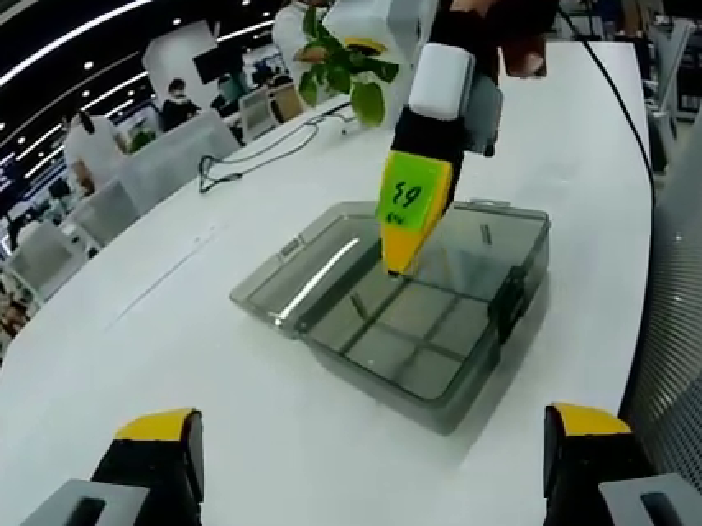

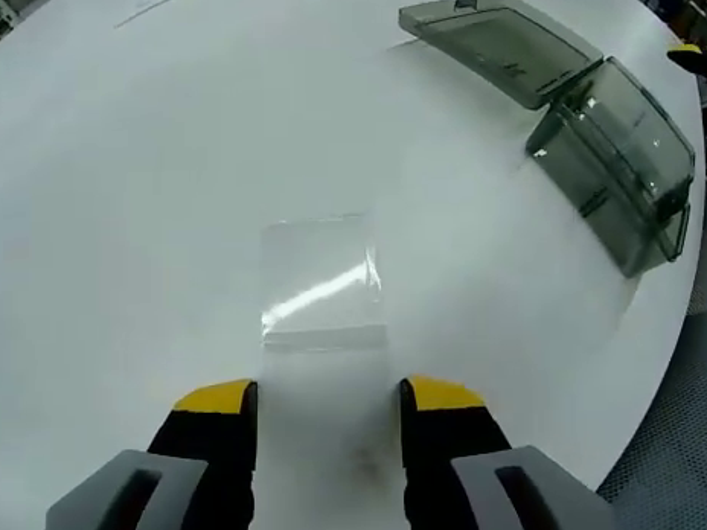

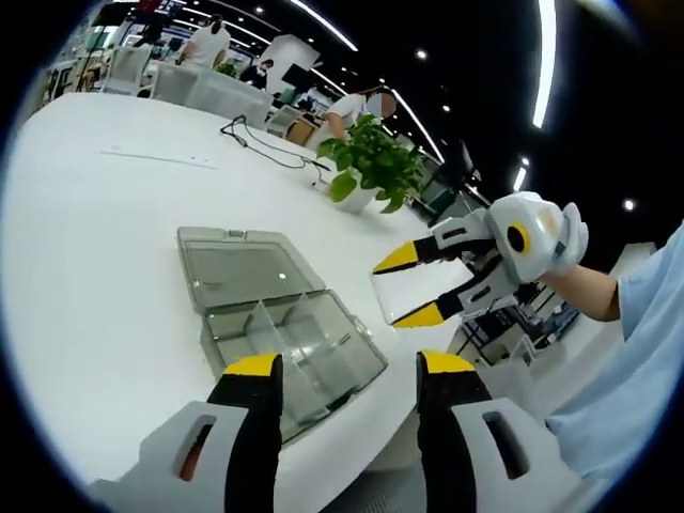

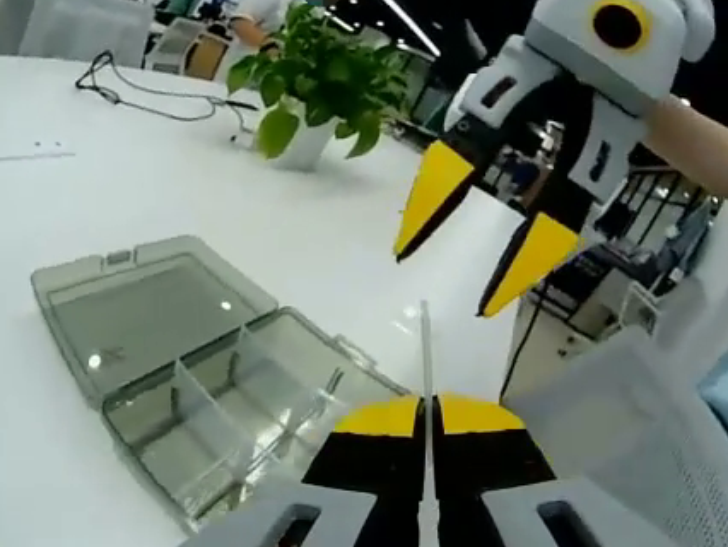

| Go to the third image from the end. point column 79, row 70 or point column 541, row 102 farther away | point column 79, row 70 |
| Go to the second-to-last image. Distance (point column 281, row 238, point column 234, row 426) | 28.9 centimeters |
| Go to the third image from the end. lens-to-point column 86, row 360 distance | 11.7 centimeters |
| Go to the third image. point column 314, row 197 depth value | 63.7 centimeters |
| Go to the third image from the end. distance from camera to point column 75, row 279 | 12.9 centimeters |
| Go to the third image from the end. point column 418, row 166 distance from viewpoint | 16.2 centimeters |
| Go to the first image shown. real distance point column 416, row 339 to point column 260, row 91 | 305.0 centimeters |
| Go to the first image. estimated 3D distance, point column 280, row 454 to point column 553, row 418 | 17.2 centimeters |
